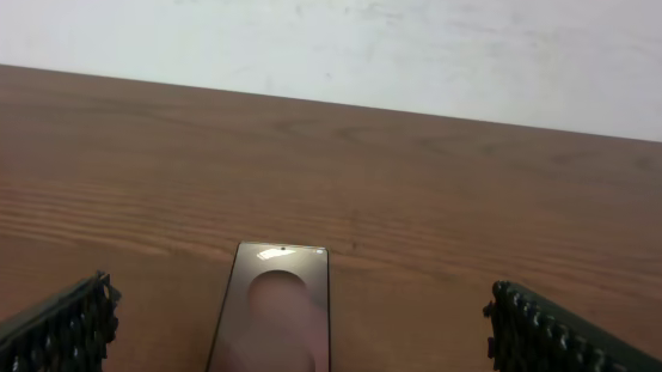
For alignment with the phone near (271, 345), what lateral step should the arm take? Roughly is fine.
About 1 in left, I think.

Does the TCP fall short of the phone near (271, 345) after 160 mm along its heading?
no

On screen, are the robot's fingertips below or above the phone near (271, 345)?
In the image, the robot's fingertips are above the phone near (271, 345).

